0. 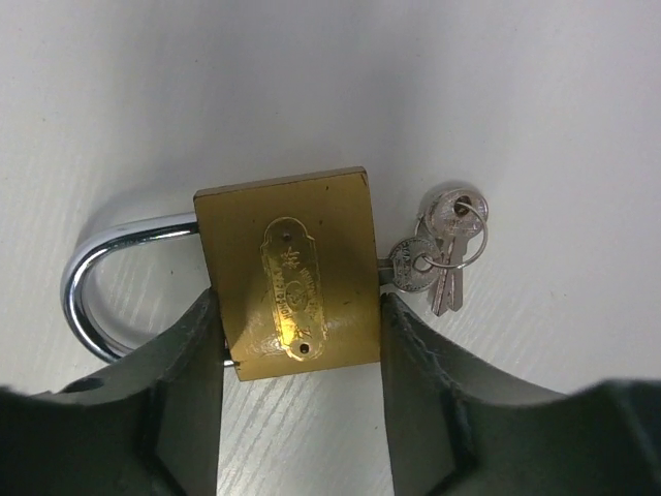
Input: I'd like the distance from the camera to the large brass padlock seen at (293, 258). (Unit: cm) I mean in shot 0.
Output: 12.8
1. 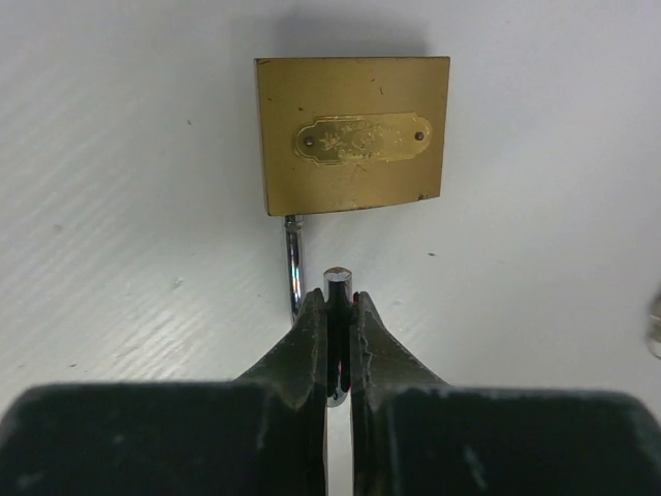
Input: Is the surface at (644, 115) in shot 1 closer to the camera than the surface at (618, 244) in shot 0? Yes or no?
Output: No.
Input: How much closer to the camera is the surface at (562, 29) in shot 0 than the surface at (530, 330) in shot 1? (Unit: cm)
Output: 7.1
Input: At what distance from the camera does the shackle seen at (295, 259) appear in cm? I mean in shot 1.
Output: 17.5
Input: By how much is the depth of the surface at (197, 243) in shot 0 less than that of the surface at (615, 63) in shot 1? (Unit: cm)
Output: 3.5
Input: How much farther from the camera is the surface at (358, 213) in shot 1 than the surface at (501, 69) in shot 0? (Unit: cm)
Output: 3.7
